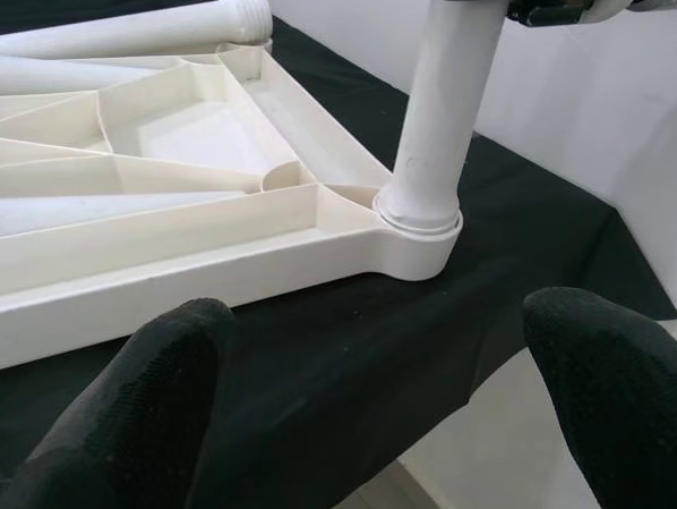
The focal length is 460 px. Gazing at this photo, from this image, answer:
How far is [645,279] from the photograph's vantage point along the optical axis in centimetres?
39.5

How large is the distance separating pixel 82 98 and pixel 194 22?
144 millimetres

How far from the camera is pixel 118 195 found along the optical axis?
0.895ft

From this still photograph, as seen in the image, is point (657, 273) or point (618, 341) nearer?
point (618, 341)

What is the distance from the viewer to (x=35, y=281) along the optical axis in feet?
0.83

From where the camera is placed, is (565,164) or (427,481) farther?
(427,481)

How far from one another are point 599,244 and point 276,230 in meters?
0.28

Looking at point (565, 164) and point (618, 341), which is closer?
point (618, 341)

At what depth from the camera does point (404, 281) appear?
30.1 cm

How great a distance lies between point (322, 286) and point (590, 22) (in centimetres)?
19.5

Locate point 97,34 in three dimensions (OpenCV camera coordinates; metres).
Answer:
(-0.215, -0.197, 0.418)

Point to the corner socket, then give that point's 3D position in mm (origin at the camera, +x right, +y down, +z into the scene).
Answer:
[418, 238], at (49, -10, 279)

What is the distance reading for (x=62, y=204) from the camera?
253 millimetres

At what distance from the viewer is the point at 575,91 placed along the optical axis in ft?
1.32

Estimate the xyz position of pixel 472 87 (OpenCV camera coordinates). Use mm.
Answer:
(67, -83, 229)

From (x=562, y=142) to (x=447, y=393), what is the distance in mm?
272

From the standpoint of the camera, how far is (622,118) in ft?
1.25

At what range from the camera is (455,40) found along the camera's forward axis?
0.21 metres
